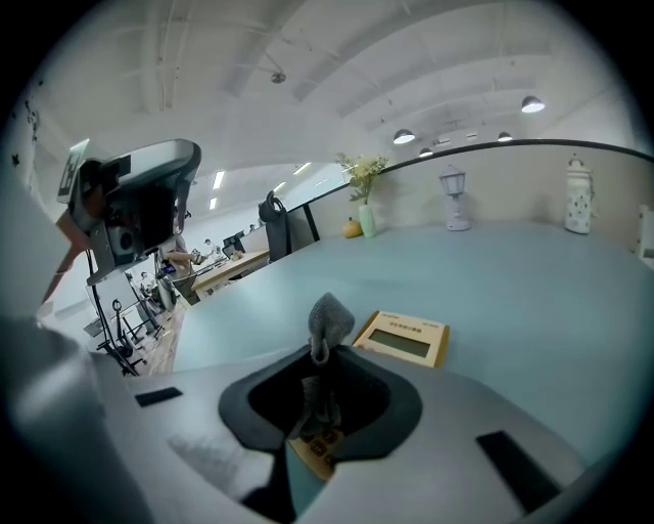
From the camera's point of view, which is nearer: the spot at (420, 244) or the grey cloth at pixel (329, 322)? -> the grey cloth at pixel (329, 322)
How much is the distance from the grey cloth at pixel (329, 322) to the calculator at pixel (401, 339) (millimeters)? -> approximately 75 mm
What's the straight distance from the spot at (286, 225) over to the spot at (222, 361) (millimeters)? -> approximately 784 mm
